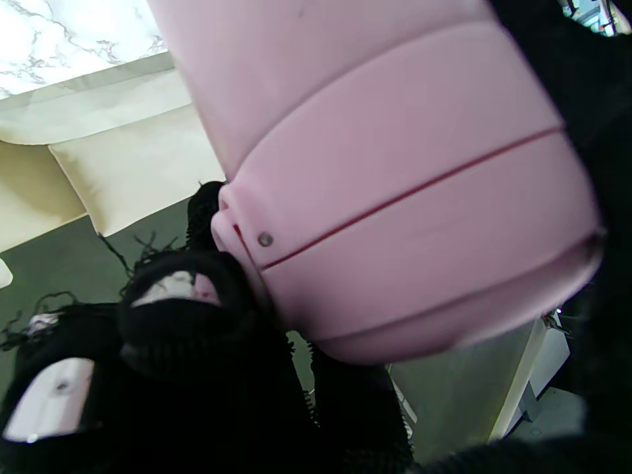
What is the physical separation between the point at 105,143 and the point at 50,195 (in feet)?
0.36

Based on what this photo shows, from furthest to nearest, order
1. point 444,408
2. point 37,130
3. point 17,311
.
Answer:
point 444,408 > point 37,130 > point 17,311

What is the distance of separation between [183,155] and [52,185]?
202 millimetres

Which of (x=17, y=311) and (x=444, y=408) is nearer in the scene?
(x=17, y=311)

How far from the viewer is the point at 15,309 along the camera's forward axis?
415mm

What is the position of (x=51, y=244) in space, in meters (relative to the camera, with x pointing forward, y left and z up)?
(0.456, 0.368, -0.010)

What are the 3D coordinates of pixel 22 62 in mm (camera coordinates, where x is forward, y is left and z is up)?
(289, 261, 156)

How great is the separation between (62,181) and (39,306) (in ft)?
0.58

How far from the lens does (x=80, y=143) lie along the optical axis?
48.5 cm

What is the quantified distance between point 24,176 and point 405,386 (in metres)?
0.82

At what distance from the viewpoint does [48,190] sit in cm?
45.7

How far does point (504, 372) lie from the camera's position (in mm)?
1147

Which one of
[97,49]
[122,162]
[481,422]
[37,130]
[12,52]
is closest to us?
[12,52]

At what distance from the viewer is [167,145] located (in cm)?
56.9

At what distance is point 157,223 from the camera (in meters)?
0.56

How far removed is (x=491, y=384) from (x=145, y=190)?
41.52 inches

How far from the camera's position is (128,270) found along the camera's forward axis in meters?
0.52

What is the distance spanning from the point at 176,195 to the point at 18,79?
0.949ft

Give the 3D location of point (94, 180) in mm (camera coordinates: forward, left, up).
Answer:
(496, 328, 85)

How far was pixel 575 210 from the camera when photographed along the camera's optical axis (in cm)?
6.5

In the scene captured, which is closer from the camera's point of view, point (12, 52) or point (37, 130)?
point (12, 52)

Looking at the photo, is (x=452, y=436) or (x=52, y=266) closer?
(x=52, y=266)

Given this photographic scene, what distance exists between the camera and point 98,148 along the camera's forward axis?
0.50 metres
